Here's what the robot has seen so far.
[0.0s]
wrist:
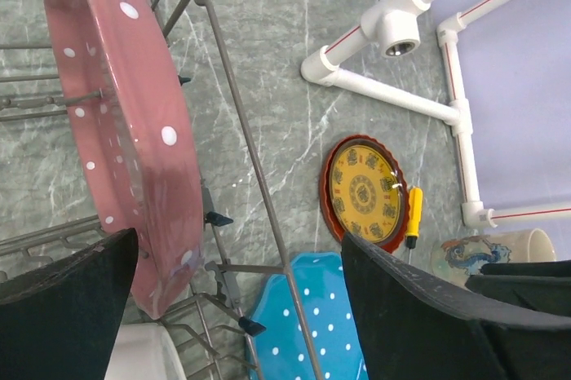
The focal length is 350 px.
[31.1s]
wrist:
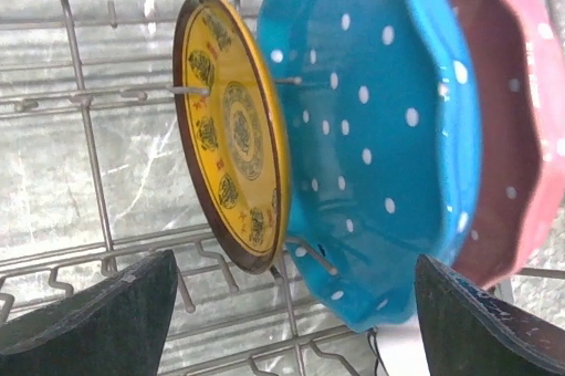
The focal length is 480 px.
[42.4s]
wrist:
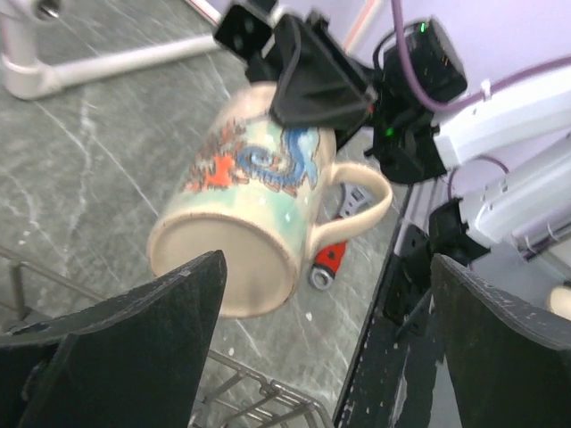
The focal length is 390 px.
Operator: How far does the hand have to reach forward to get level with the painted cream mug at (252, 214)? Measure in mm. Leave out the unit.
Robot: 28
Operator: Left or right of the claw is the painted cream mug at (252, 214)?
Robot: left
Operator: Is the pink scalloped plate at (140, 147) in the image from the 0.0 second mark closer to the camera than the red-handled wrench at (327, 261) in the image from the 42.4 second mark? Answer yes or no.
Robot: Yes.
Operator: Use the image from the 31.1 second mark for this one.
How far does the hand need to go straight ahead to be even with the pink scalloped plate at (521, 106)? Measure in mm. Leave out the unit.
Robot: 64
